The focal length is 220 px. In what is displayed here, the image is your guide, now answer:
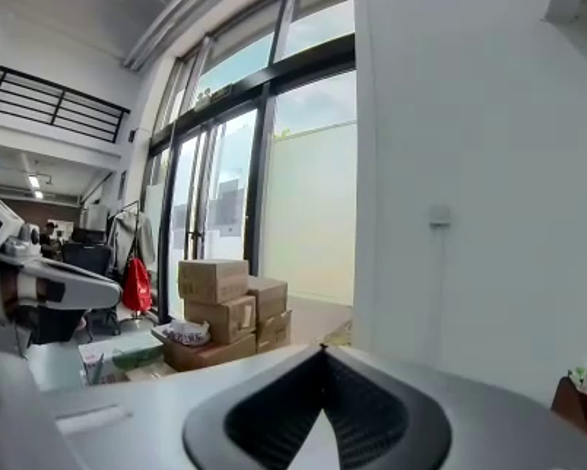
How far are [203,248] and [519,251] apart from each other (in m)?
2.364

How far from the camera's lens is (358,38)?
1.061 m

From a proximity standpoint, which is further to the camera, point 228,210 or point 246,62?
point 246,62

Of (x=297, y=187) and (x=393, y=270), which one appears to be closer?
(x=393, y=270)

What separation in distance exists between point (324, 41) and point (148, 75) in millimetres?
4212

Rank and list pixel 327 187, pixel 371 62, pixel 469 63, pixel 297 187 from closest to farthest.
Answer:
1. pixel 469 63
2. pixel 371 62
3. pixel 327 187
4. pixel 297 187

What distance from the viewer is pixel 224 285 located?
93.3 cm

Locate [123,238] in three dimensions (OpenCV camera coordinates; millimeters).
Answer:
(-2014, 37, 2327)

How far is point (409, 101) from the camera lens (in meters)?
0.878

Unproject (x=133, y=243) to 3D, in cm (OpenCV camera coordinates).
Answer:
(-193.0, 9.0, 241.3)

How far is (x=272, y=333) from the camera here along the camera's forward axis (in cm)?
115.3

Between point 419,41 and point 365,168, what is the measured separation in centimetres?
81.8

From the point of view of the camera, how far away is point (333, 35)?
1498 mm

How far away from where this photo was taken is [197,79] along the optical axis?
2.873m

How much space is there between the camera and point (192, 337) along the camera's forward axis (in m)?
0.831

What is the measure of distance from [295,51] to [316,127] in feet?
3.092

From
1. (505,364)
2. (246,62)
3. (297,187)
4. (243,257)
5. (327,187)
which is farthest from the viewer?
(246,62)

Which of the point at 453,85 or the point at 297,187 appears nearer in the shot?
the point at 453,85

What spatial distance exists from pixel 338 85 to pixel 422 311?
1668mm

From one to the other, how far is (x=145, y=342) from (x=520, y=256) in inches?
61.97

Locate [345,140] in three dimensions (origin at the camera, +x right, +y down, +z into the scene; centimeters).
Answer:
(34.5, -65.2, 141.9)

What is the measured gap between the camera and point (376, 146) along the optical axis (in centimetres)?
96.3

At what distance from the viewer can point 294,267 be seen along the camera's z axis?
157.7 cm
